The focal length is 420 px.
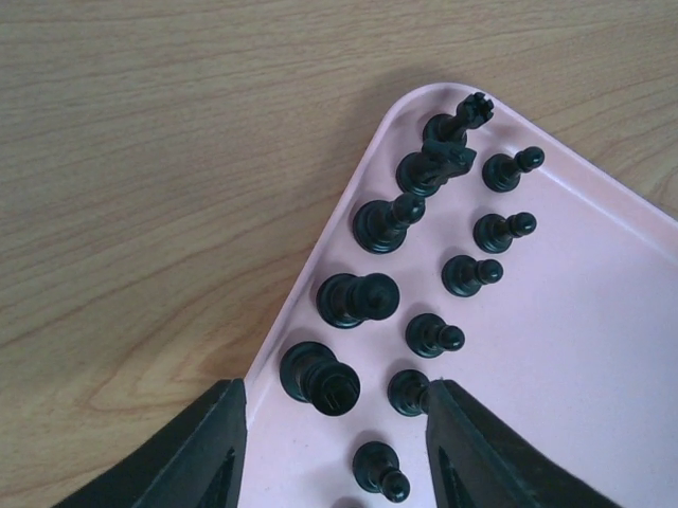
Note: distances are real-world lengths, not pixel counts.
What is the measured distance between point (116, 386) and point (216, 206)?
65mm

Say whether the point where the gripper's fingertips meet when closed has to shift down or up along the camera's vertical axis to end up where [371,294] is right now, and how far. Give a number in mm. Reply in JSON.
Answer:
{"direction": "up", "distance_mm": 24}

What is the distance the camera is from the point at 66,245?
5.04 inches

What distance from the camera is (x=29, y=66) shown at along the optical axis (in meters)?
0.13

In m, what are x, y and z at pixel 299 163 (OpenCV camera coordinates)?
(-0.013, -0.034, 0.151)

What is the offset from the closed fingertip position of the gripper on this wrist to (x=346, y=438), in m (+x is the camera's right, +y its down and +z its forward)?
(0.003, 0.027, 0.043)

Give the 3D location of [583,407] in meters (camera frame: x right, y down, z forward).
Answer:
(0.099, 0.060, 0.163)

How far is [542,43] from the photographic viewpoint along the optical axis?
0.19 m

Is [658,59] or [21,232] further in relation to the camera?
[658,59]

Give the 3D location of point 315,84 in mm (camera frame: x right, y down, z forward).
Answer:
(-8, -65, 157)

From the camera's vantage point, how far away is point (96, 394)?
0.407 ft

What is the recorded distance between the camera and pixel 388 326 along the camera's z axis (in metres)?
0.15

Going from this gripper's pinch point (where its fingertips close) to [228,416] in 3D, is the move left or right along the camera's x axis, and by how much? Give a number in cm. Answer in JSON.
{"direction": "left", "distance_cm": 2.2}

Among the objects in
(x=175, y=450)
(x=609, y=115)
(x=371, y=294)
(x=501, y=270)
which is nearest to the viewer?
(x=175, y=450)

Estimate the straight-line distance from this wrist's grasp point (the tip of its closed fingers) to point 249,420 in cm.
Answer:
4.8

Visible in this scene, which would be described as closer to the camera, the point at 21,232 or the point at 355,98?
the point at 21,232

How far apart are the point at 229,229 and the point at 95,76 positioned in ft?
0.22

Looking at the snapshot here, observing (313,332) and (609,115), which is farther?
(609,115)

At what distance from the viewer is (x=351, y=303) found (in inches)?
4.69

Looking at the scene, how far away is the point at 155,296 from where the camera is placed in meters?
0.13

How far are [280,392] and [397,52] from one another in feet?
0.46

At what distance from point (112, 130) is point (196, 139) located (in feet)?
0.09

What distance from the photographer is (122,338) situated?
128 millimetres

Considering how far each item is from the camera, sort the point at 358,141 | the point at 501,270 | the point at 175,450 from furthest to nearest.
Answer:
1. the point at 358,141
2. the point at 501,270
3. the point at 175,450

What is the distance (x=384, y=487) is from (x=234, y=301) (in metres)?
0.07

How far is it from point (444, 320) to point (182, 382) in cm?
9.3

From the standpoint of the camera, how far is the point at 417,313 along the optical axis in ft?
0.49
